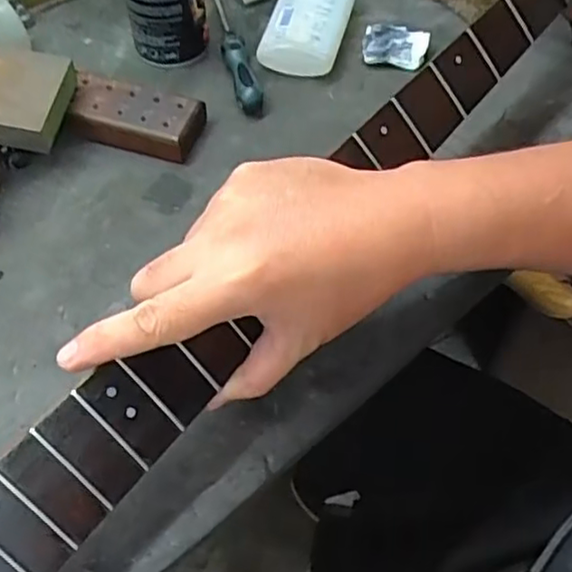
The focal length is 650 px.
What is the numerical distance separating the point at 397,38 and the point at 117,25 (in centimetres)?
25.2

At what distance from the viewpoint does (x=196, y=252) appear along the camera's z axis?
0.311m

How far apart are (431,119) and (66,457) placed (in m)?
0.288

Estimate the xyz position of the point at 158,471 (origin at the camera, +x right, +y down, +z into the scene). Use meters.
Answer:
(-0.068, 0.099, 0.345)

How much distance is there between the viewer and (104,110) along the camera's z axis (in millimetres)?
478

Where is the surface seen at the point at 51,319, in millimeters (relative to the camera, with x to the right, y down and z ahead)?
(-146, 21, 400)

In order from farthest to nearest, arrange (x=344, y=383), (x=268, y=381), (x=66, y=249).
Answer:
(x=66, y=249)
(x=344, y=383)
(x=268, y=381)

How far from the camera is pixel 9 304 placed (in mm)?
409

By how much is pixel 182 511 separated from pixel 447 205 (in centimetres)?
20.8

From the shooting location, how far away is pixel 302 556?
1047mm

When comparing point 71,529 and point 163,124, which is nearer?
point 71,529

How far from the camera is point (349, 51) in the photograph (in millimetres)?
550

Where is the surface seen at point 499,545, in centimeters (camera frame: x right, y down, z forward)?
(15.0, 18.3, 46.7)

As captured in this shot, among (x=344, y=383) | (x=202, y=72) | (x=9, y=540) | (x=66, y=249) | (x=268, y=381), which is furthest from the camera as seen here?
(x=202, y=72)

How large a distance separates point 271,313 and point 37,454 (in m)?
0.125

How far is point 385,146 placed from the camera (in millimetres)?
401

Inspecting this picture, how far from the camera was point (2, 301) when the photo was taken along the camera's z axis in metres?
0.410

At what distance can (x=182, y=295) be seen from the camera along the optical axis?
30.2 centimetres

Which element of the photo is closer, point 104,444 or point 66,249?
point 104,444

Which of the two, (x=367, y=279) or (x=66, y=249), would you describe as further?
(x=66, y=249)

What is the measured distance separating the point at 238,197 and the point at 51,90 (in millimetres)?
220

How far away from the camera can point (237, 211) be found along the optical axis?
315 mm

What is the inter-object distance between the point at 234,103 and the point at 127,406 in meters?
0.279
